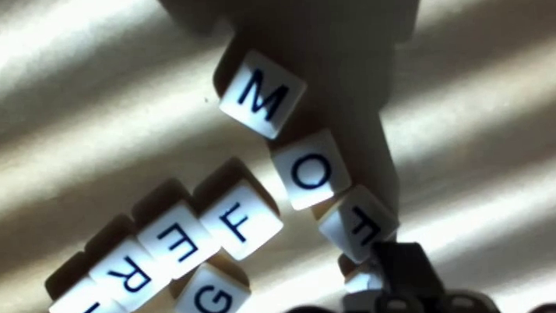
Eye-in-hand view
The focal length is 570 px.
In reality, the tile near (264, 91) is 18 millimeters wide.
Seen from the camera, the tile near (264, 91) lies at a depth of 155 millimeters.
